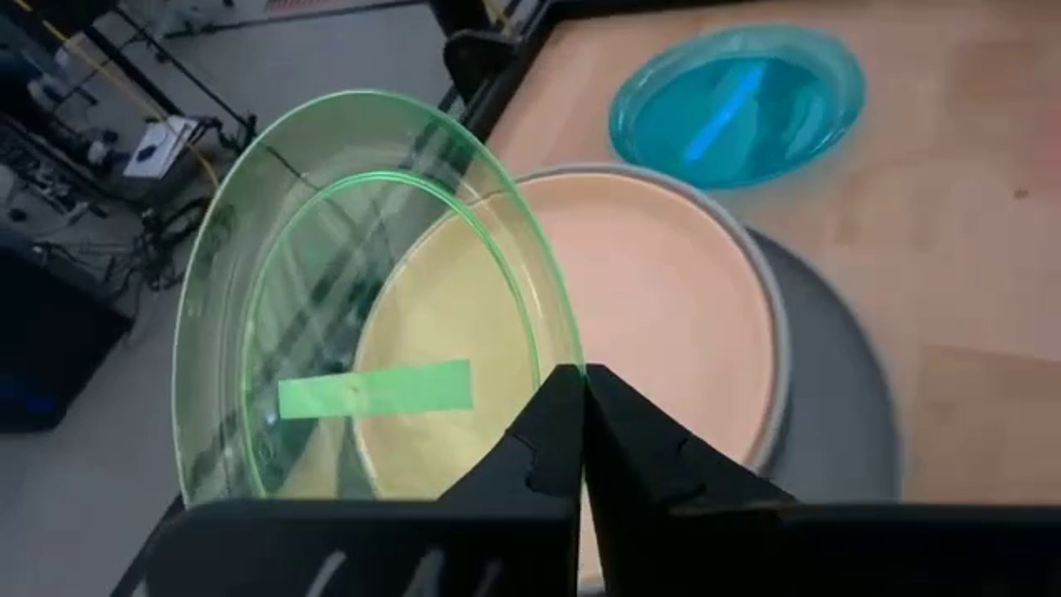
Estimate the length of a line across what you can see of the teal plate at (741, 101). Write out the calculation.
Actual span ≈ 15.7 cm
Opposite edges: (612, 139), (863, 76)
Span in pixels = √((863 - 612)² + (139 - 76)²) = 259 px
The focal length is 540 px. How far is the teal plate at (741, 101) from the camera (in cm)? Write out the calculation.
Distance from the camera = focal length · actual span / span in pixels = 540 · 15.7 / 259 = 32.7 cm
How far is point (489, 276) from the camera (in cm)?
12.8
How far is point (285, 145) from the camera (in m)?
0.14
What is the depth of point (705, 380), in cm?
21.4
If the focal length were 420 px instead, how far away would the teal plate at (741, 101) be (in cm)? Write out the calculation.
Distance from the camera = focal length · actual span / span in pixels = 420 · 15.7 / 259 = 25.5 cm
